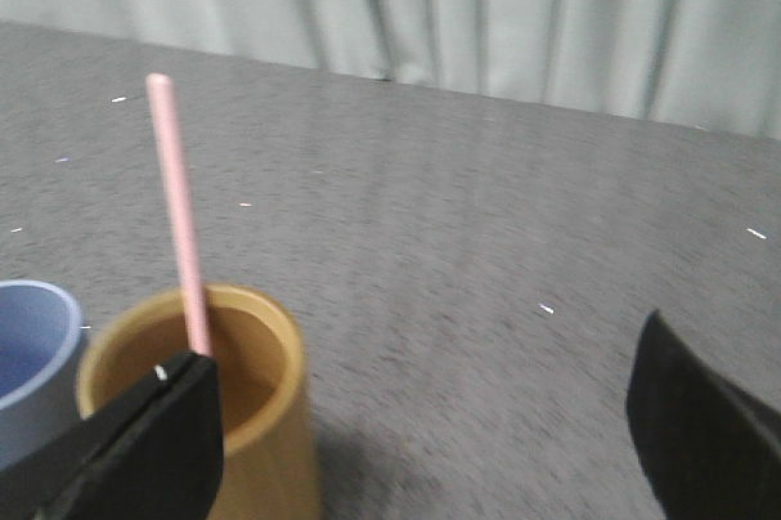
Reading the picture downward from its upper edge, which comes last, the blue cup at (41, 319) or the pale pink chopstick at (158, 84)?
the blue cup
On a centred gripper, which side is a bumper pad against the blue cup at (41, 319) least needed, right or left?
right
